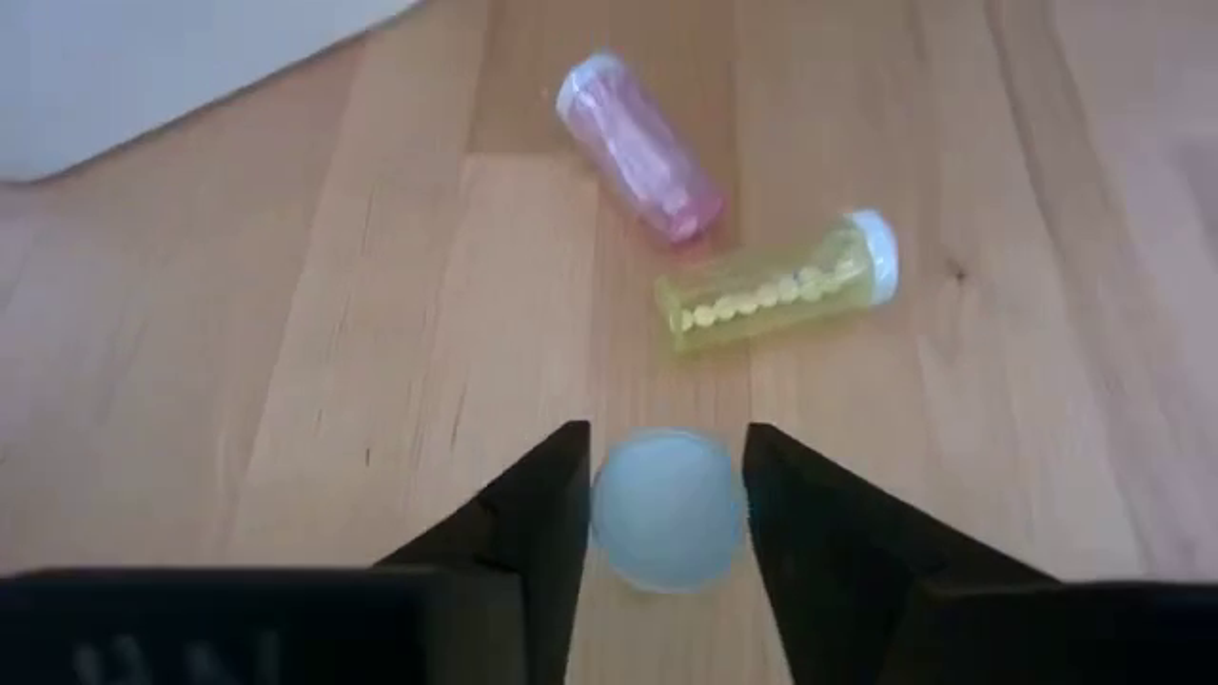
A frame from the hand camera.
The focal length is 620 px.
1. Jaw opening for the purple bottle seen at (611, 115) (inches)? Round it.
approximately 1 inch
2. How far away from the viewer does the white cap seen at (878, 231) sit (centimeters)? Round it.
approximately 16 centimeters
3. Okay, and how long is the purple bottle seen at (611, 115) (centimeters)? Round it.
approximately 7 centimeters
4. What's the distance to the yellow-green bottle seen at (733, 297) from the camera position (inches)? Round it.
approximately 7 inches
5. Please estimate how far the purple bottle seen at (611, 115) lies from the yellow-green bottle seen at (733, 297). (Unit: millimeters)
approximately 71 millimeters
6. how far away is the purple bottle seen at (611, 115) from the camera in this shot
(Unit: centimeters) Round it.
approximately 19 centimeters
